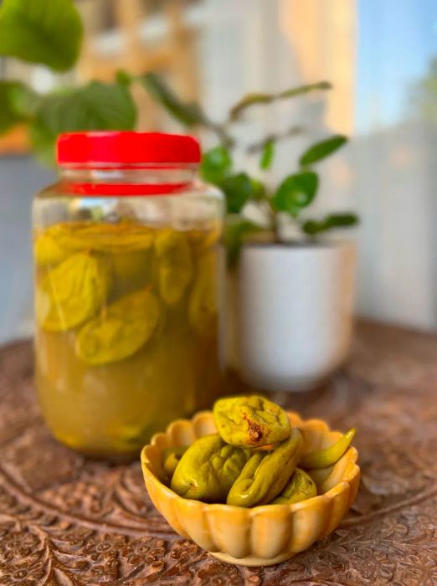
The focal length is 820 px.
1. Tell me which of the glass jar near <126, 290> and the white ceramic planter near <290, 314> sits nearer to the lens.
a) the white ceramic planter b) the glass jar
b) the glass jar
2. Actual length of the red plastic lid near <125, 149>, please.
a) 10 centimetres b) 5 centimetres
a) 10 centimetres
3. Quick question, how long is the glass jar near <126, 290>?
a) 48 centimetres b) 178 centimetres c) 25 centimetres d) 92 centimetres
c) 25 centimetres
4. Before I do anything, I need to know how wide the yellow scalloped bowl near <257, 521> is.
a) 50 centimetres b) 12 centimetres c) 25 centimetres
b) 12 centimetres
